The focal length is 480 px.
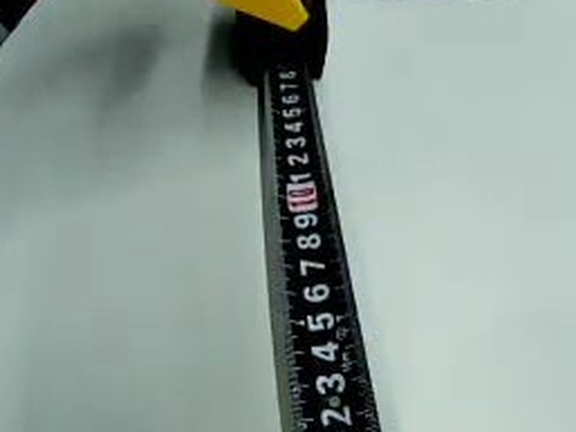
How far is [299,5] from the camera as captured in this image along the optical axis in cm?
19.5

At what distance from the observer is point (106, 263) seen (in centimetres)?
17.9

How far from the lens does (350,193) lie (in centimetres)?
19.0

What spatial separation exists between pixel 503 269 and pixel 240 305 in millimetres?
96

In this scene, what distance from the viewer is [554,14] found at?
281 mm

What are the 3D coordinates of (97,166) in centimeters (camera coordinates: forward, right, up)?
(21.4, -9.2, 2.3)

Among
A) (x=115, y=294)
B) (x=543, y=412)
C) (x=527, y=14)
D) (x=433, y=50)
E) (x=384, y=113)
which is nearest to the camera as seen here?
(x=543, y=412)

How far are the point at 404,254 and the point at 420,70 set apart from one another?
0.390 ft

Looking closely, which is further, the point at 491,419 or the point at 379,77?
the point at 379,77

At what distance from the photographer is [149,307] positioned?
16.5cm

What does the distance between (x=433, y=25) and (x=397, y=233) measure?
165mm

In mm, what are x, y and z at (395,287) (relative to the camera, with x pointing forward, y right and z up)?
(162, 37, -25)

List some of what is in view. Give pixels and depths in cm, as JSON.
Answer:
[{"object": "blade", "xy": [310, 276], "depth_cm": 14.8}]

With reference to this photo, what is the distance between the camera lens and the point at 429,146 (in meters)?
0.203

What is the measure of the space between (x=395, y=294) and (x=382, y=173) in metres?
0.057

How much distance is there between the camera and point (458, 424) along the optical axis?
130mm

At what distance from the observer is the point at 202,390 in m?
0.145

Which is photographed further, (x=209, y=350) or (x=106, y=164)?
(x=106, y=164)
